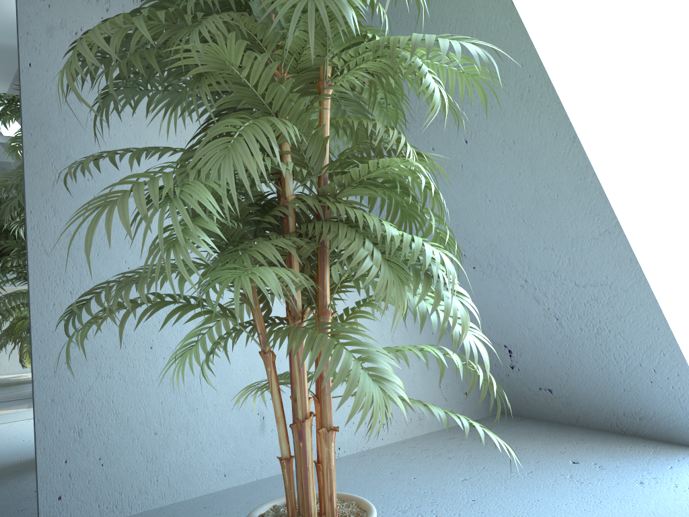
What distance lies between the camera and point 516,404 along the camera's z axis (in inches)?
120

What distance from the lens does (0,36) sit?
6.39 ft

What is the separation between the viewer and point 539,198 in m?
2.10

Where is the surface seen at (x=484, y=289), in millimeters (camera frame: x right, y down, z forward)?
(617, 138, 2624)

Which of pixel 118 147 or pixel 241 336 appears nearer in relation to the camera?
pixel 118 147

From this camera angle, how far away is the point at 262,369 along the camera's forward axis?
2400 mm

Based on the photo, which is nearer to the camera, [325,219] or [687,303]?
[325,219]

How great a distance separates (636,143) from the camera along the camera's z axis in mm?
2054

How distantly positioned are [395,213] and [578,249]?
3.49ft

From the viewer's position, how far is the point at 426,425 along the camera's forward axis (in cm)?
289

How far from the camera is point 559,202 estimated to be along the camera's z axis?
206cm

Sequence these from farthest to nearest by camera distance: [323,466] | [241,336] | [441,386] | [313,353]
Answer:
[441,386], [241,336], [323,466], [313,353]

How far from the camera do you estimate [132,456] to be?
2.08m

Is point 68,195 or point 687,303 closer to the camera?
point 68,195

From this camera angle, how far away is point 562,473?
2.20m

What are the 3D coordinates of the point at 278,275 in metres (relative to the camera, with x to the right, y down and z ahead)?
(-0.12, 0.03, 1.12)

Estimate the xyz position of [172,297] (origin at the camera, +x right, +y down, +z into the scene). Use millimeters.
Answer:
(-361, 81, 1253)

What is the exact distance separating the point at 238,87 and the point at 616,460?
2.04 metres

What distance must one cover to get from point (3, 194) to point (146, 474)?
1.06 meters

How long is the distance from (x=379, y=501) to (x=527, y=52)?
153 centimetres

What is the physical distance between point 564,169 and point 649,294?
0.54 m

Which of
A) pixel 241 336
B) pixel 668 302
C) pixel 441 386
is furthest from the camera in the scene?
pixel 441 386

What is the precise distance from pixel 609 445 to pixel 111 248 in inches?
84.0
